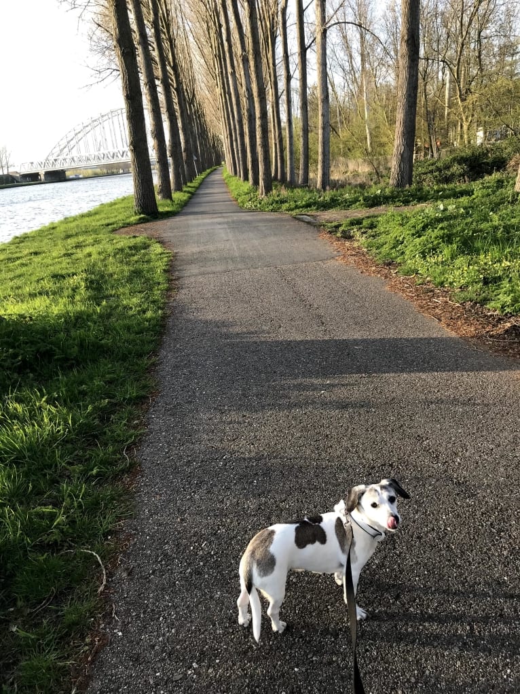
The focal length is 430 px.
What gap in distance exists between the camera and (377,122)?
34344mm

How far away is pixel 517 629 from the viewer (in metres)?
2.01

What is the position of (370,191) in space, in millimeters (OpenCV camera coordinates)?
(3804, -5360, 14891)

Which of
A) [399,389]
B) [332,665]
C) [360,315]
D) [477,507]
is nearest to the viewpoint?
[332,665]

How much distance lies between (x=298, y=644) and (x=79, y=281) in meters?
7.68

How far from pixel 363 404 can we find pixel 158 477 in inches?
74.7

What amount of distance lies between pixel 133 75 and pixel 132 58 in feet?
1.55

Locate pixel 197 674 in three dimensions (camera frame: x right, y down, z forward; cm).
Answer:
(-28, 147, 194)

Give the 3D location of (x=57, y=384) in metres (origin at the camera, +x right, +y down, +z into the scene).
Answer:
(-2.09, 0.38, 4.45)

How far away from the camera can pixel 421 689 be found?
5.99 ft

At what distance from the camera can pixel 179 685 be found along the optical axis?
191cm

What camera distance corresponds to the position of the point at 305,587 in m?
2.35

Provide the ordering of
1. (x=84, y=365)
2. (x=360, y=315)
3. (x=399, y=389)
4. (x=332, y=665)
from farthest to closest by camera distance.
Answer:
(x=360, y=315) → (x=84, y=365) → (x=399, y=389) → (x=332, y=665)

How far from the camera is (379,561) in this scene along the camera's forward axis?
7.98ft

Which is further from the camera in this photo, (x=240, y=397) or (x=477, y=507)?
(x=240, y=397)

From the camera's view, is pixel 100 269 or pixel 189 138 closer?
pixel 100 269

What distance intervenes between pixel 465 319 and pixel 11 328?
5.65 meters

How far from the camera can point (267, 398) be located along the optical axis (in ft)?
13.6

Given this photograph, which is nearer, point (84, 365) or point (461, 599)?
point (461, 599)

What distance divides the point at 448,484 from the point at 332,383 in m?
1.63

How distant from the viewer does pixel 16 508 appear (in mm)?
2908

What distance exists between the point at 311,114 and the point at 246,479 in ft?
133

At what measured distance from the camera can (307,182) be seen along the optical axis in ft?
72.6
